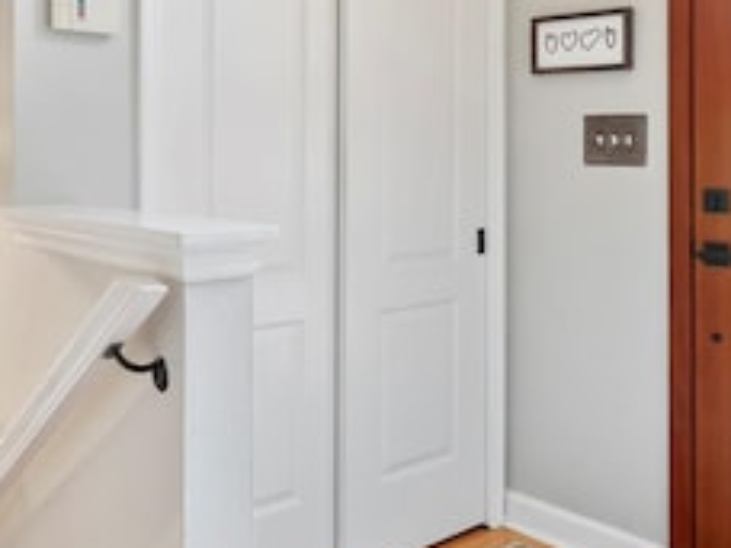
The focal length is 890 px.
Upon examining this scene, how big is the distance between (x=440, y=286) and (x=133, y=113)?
1312mm

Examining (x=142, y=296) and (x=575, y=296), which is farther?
(x=575, y=296)

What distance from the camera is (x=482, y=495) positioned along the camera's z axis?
3311mm

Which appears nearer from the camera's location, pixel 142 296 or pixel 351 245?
pixel 142 296

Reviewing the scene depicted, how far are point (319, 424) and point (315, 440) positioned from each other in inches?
1.9

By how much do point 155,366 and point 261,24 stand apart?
1427mm

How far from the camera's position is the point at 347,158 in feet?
9.08

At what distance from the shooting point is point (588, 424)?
3.09m

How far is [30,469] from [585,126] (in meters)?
2.00

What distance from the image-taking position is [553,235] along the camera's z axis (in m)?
3.10

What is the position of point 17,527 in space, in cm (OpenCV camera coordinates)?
(-75, 53, 193)

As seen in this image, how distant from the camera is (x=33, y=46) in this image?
1925 millimetres

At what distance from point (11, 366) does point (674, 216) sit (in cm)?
194

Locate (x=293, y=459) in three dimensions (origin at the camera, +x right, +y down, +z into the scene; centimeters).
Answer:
(-23, 54, 276)

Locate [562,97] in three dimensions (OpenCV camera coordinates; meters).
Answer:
(0.65, -0.61, 3.01)

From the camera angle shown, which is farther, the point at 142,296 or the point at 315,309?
the point at 315,309

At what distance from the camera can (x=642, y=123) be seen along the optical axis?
2.81 meters

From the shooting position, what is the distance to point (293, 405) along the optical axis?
2.75m

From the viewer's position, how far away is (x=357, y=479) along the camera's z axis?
115 inches

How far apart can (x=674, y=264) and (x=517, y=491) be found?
40.0 inches

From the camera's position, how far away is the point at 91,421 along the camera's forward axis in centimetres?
161
